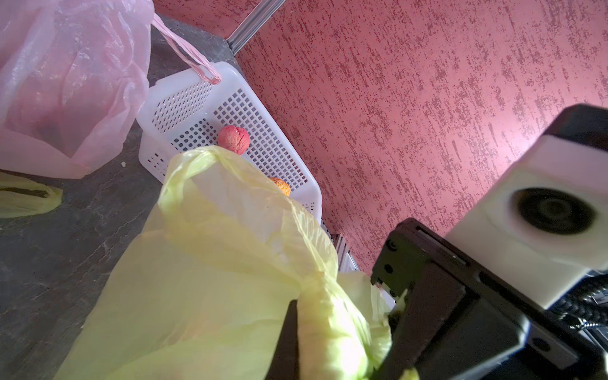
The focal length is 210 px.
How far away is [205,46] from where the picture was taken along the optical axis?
55.7 cm

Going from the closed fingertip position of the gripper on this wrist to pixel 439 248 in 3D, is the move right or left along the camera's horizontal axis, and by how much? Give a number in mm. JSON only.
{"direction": "right", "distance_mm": 84}

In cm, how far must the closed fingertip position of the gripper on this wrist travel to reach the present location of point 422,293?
6.3

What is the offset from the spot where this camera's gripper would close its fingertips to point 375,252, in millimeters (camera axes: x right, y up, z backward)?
(275, -174, -701)

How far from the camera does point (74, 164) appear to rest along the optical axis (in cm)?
17.9

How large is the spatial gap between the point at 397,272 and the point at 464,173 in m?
0.63

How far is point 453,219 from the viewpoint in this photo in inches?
26.38

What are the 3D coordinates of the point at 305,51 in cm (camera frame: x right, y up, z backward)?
(1.2, 39.7, -65.9)

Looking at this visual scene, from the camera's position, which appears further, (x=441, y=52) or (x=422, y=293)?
(x=441, y=52)

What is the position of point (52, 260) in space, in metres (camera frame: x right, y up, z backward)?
(-0.246, -0.066, -0.210)

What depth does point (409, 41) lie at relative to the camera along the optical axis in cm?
56.7

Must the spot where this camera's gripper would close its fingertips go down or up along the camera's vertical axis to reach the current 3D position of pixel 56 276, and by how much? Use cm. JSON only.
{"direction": "down", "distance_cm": 3.0}

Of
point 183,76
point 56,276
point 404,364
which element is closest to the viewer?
point 404,364

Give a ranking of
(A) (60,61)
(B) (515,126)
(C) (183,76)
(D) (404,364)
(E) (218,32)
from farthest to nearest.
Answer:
(E) (218,32)
(B) (515,126)
(C) (183,76)
(A) (60,61)
(D) (404,364)

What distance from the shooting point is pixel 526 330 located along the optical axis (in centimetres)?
9.3

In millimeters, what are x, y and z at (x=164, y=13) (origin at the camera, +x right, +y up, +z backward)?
(-311, 371, -483)

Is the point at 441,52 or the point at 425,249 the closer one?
the point at 425,249

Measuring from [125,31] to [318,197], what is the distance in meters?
0.42

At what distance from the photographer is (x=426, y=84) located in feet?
1.92

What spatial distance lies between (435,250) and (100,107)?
31.2 cm

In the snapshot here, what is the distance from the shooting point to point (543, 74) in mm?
503

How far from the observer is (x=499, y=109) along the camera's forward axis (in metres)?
0.55

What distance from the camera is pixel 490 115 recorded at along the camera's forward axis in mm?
560

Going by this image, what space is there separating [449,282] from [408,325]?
0.106 feet

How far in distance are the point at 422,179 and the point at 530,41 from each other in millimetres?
372

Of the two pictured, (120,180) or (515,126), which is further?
(515,126)
